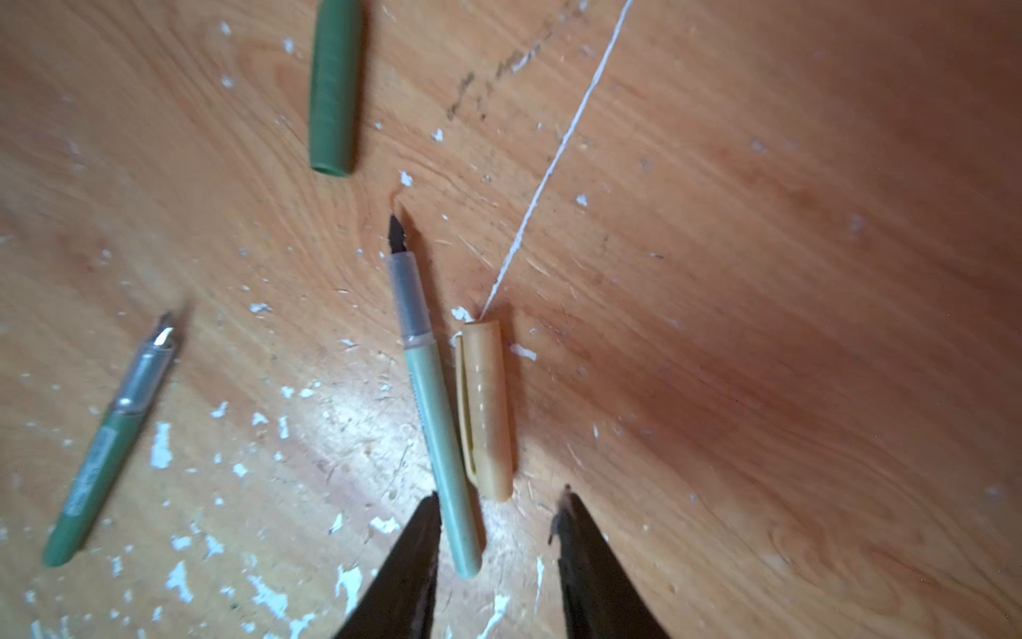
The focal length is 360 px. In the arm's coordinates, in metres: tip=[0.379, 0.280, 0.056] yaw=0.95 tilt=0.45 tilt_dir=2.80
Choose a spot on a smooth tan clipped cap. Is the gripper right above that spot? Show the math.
Smooth tan clipped cap: at (486, 409)
Going straight down, the gripper lands at: (514, 461)
Offset right in the picture ≈ -0.009 m
Offset up in the picture ≈ 0.018 m
Picture right, in the arm's axes = (cos(yaw), sin(yaw)) = (cos(0.95), sin(0.95)) = (0.582, 0.813)
Picture up, in the arm's axes = (-sin(yaw), cos(yaw)) = (-0.813, 0.582)
Move = offset right · picture right + offset up · picture up = -0.009 · (0.582, 0.813) + 0.018 · (-0.813, 0.582) = (-0.020, 0.003) m
Target = tip + move = (0.379, 0.280) + (-0.020, 0.003) = (0.359, 0.283) m
Length of the move = √((-0.020)² + 0.003²) = 0.02022 m
Lined up (within 0.02 m)? 0.02022 ≥ 0.02, so no
